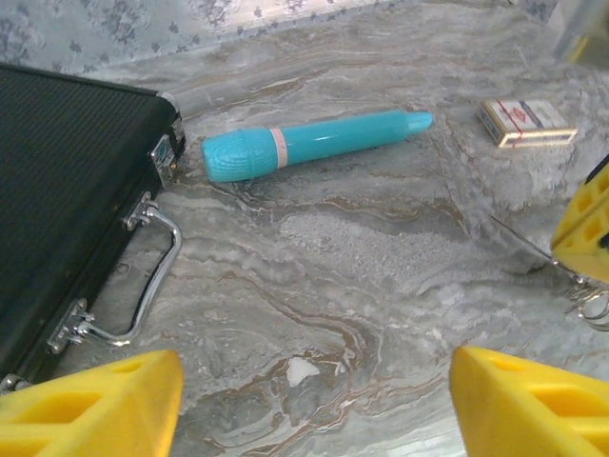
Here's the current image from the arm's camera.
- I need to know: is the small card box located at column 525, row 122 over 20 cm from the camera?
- Yep
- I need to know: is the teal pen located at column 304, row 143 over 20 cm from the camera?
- Yep
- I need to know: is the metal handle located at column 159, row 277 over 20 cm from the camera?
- Yep
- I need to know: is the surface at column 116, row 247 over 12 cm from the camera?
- Yep
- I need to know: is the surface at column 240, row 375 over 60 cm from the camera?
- Nope
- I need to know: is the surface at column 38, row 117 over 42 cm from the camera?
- Nope
